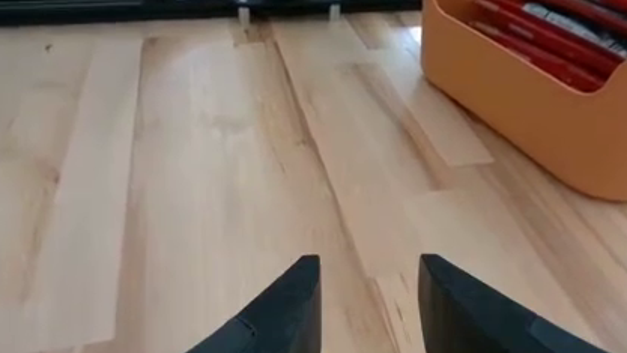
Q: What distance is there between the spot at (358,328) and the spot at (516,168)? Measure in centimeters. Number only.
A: 19.5
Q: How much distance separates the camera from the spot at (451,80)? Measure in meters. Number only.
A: 0.424
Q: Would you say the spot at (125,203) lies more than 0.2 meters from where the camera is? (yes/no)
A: yes
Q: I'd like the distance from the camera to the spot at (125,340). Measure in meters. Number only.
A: 0.246
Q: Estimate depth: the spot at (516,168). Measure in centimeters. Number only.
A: 37.0
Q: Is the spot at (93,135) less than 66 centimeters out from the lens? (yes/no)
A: yes
